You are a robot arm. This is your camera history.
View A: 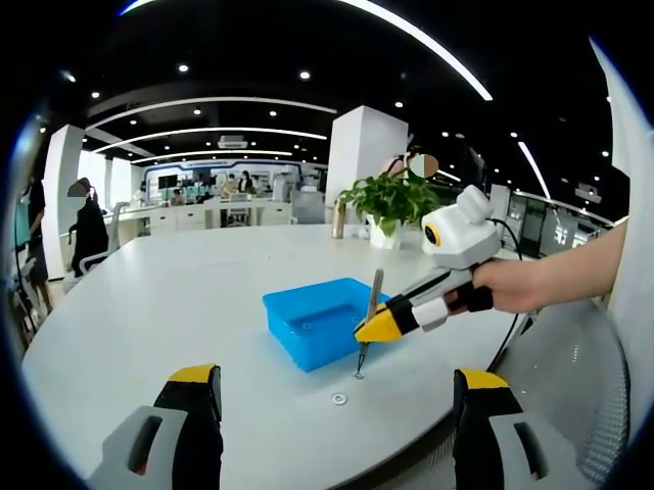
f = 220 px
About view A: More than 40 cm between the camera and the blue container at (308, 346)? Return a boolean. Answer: false
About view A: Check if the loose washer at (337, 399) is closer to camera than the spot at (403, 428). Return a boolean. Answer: false
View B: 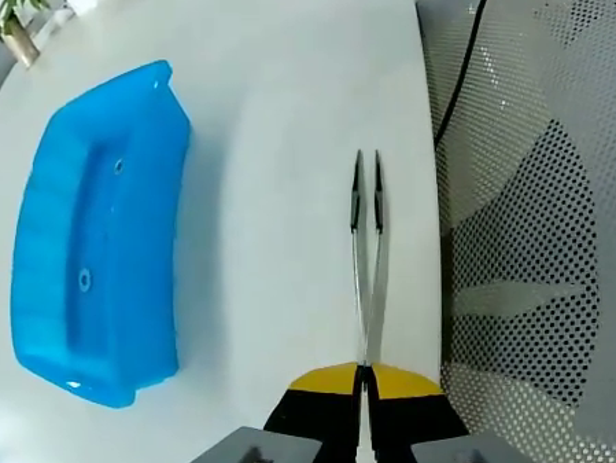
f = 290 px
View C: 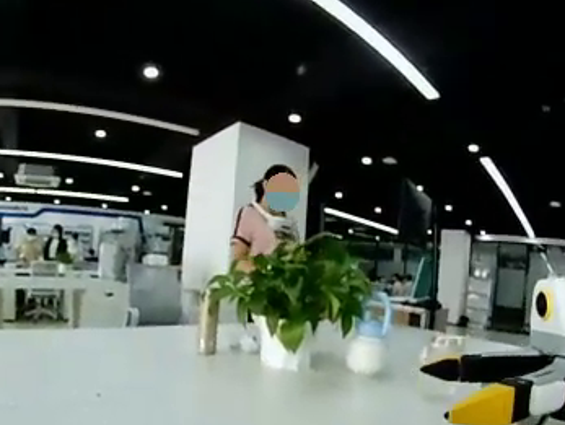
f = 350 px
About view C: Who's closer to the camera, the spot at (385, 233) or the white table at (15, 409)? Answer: the white table at (15, 409)
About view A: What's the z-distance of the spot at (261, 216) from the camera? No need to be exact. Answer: 271 cm
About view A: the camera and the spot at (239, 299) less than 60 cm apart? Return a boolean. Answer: true
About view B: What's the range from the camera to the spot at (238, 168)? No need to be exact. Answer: 16 cm
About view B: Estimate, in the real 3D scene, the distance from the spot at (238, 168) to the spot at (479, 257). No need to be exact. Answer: 16 cm
